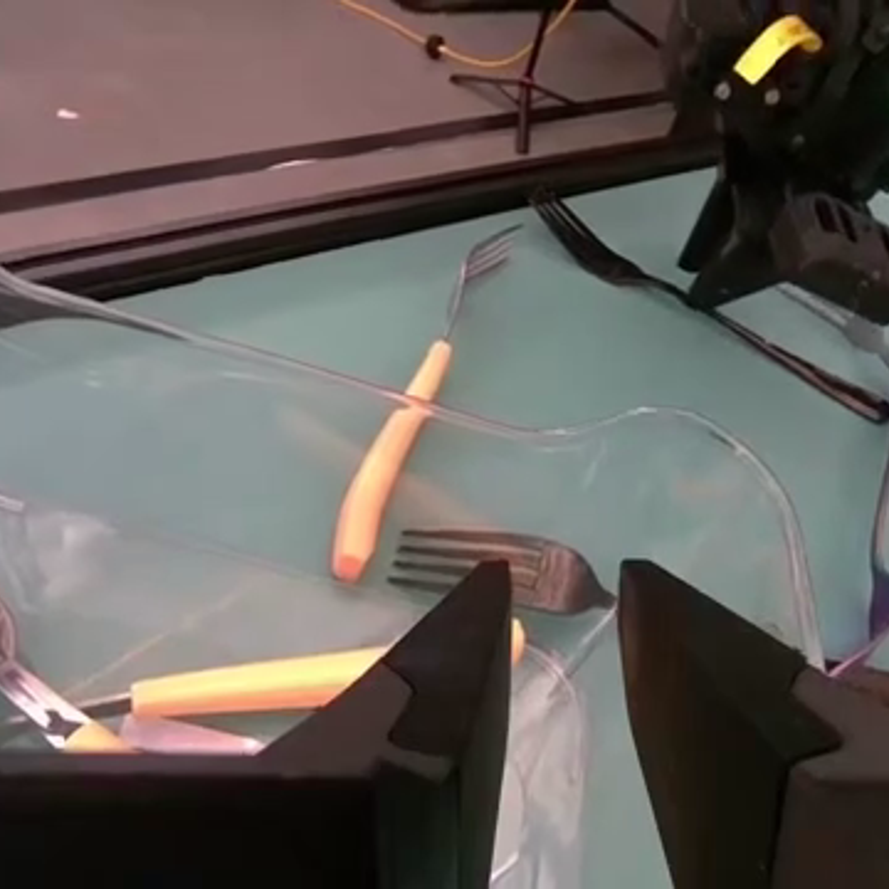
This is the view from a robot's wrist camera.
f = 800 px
Turning the camera which way, left or right, would succeed in moving the dark fork at (x=843, y=388) toward the centre of the frame? Answer in JSON.
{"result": "right"}

Drawing a vertical line through the dark fork at (x=843, y=388), how many of the orange-handled fork at (x=282, y=677) and the dark fork at (x=843, y=388) lie strictly to its left in the picture: one or none? Answer in JSON.
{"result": "one"}

Sliding a ruler held flat across the picture from its bottom edge upward, which of the orange-handled fork at (x=282, y=677) or the dark fork at (x=843, y=388) does the ruler reach first? Answer in JSON.
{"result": "the orange-handled fork"}

